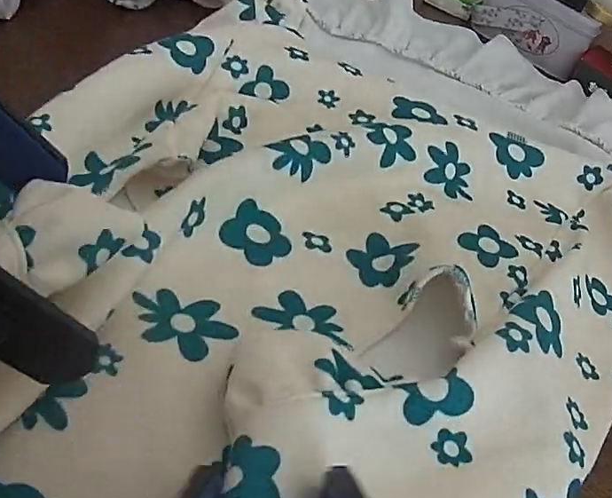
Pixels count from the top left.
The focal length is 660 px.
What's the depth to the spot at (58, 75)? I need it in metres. 0.364 m
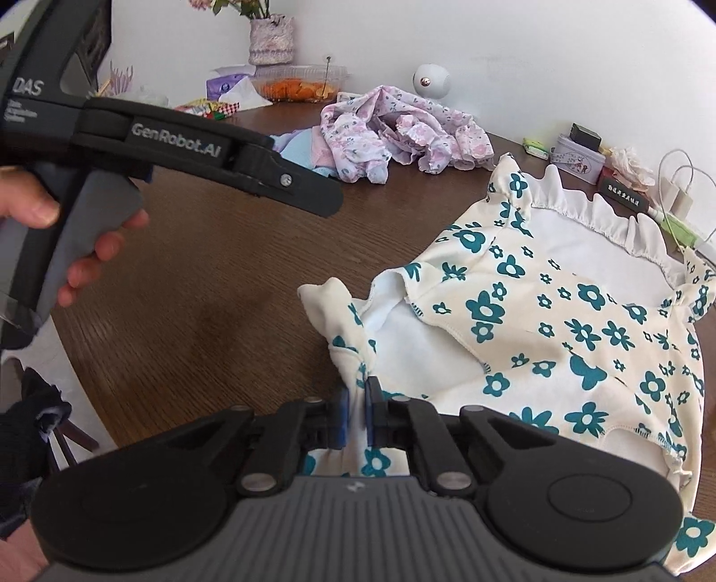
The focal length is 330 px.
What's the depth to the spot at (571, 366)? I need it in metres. 0.163 m
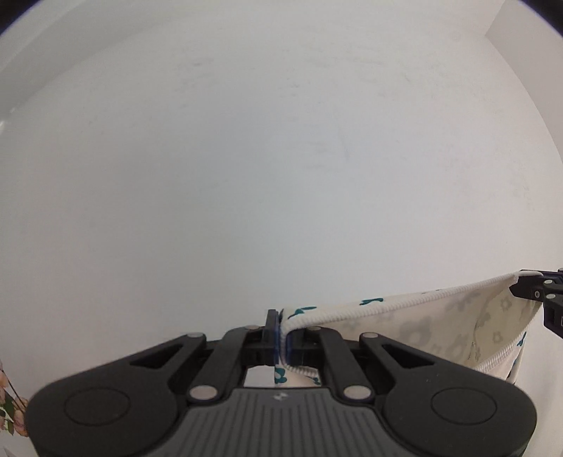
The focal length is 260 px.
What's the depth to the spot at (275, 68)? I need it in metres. 0.567 m
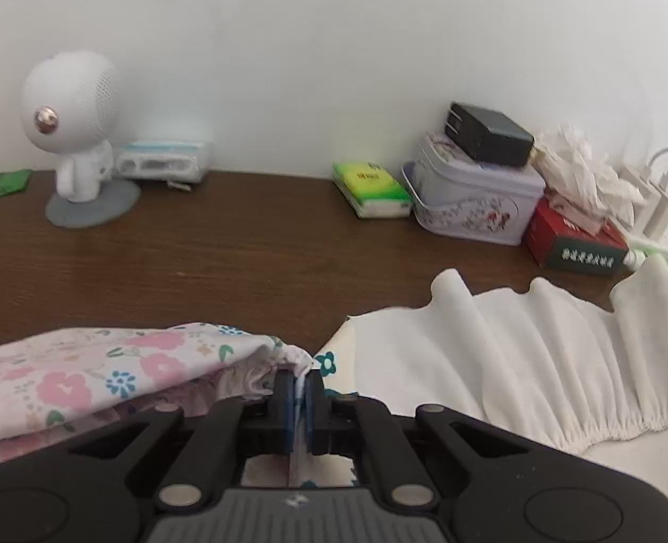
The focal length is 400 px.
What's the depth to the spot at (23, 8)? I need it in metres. 0.216 m
